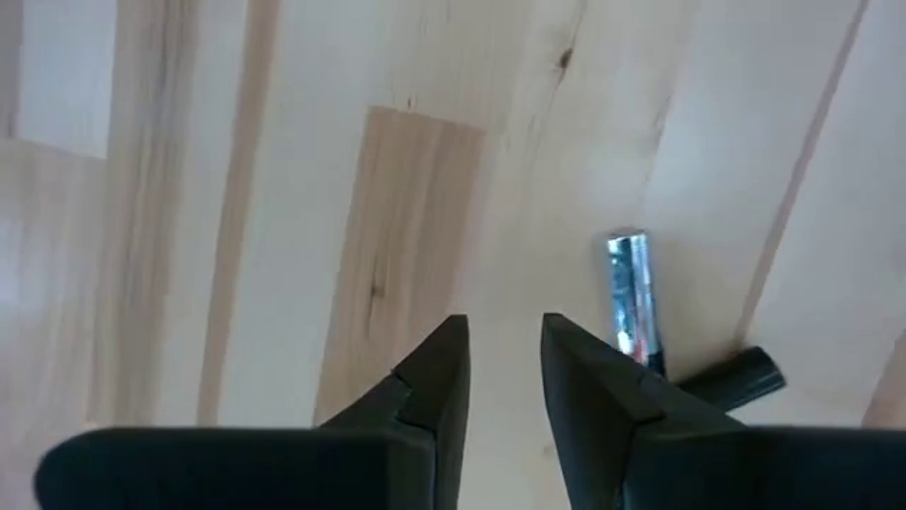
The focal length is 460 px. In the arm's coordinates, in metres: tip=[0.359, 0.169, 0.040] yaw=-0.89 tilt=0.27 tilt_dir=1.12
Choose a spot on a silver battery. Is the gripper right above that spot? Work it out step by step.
Silver battery: at (637, 339)
Going straight down, the gripper lands at: (505, 302)
Offset right in the picture ≈ 0.042 m
Offset up in the picture ≈ -0.011 m
Picture right, in the arm's axes = (cos(yaw), sin(yaw)) = (cos(-0.89), sin(-0.89)) = (0.629, -0.777)
Picture up, in the arm's axes = (-sin(yaw), cos(yaw)) = (0.777, 0.629)
Move = offset right × picture right + offset up × picture up = 0.042 × (0.629, -0.777) + (-0.011) × (0.777, 0.629) = (0.018, -0.040) m
New position = tip + move = (0.359, 0.169) + (0.018, -0.040) = (0.377, 0.129) m
Distance to move = √(0.018² + (-0.040)²) = 0.044 m
Lined up (within 0.02 m)? 0.044 ≥ 0.02, so no
